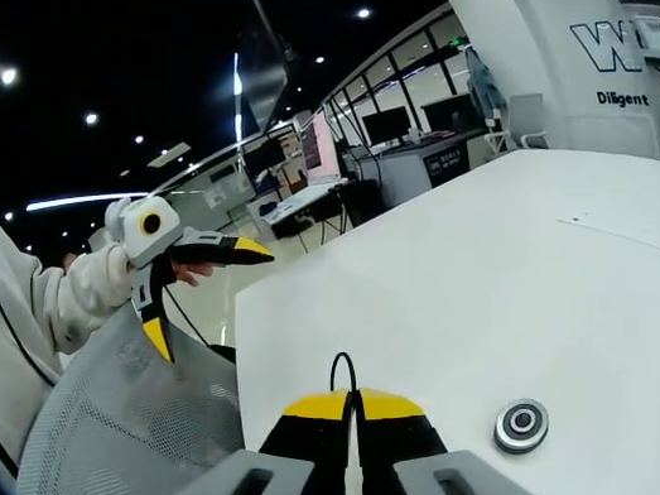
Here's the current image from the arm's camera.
1. Depth to pixel (461, 115), please. Tell me briefly.
The depth of pixel (461, 115) is 2140 mm.
2. Depth to pixel (220, 105), please. Tell me briefly.
The depth of pixel (220, 105) is 3870 mm.
3. Depth to pixel (263, 428), please. Tell me briefly.
The depth of pixel (263, 428) is 237 mm.
4. Depth to pixel (429, 363), please. Tell me briefly.
The depth of pixel (429, 363) is 237 mm.
5. Depth to pixel (309, 126), please. Tell me briefly.
The depth of pixel (309, 126) is 877 mm.
6. Depth to pixel (415, 137), please. Tell me briefly.
The depth of pixel (415, 137) is 2235 mm.
